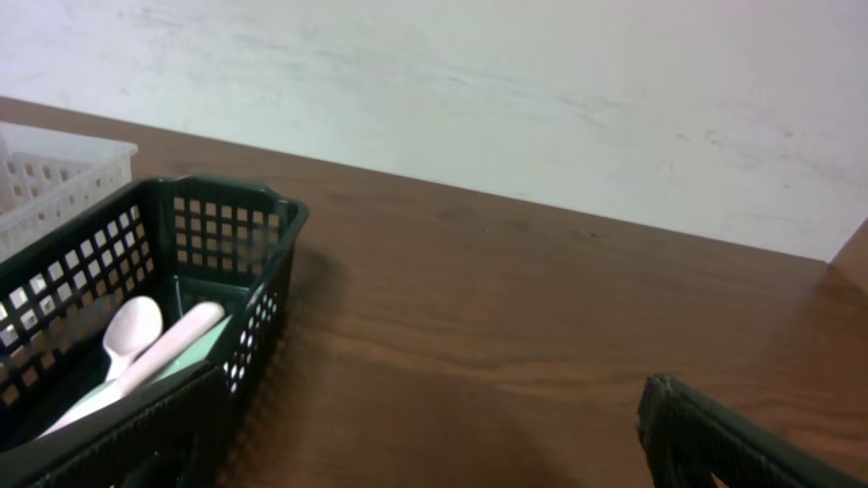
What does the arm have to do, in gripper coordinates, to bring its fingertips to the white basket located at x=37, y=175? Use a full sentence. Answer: The gripper should go 313 mm to the left, 24 mm down and 262 mm forward.
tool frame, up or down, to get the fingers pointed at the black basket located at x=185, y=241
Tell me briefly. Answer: It's down in the gripper's frame.
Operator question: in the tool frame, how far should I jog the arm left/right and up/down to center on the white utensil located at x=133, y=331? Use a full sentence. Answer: It's 199 mm to the left and 105 mm down in the gripper's frame.
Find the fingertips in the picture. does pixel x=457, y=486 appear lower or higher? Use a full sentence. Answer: In the picture, pixel x=457, y=486 appears lower than the fingertips.
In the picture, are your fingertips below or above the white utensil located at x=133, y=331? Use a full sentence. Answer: In the picture, the fingertips are below the white utensil located at x=133, y=331.
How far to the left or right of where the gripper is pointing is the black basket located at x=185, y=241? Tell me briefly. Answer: It's 195 mm to the left.
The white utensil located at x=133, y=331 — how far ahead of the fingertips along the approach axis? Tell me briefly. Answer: The white utensil located at x=133, y=331 is 167 mm ahead.
